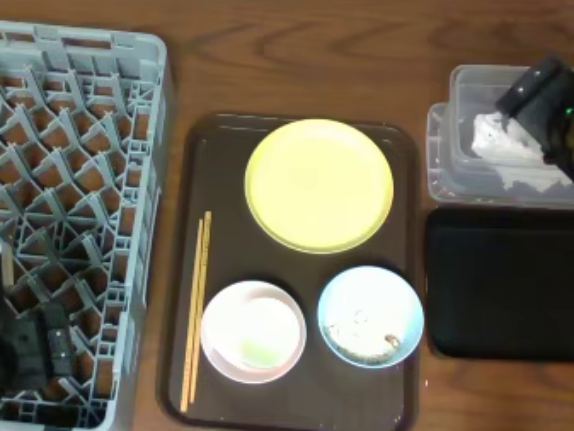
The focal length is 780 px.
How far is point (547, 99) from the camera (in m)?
0.727
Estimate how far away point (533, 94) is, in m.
0.746
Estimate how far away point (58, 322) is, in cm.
66.3
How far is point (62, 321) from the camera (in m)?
0.662
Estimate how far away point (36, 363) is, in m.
0.650
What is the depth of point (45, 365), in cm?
64.9
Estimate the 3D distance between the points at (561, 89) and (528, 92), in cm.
3.1
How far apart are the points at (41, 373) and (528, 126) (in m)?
0.502
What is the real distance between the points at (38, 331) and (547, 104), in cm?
50.8
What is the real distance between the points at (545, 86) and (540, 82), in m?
0.021
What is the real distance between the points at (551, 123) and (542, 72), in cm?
5.6
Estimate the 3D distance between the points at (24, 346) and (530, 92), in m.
0.526
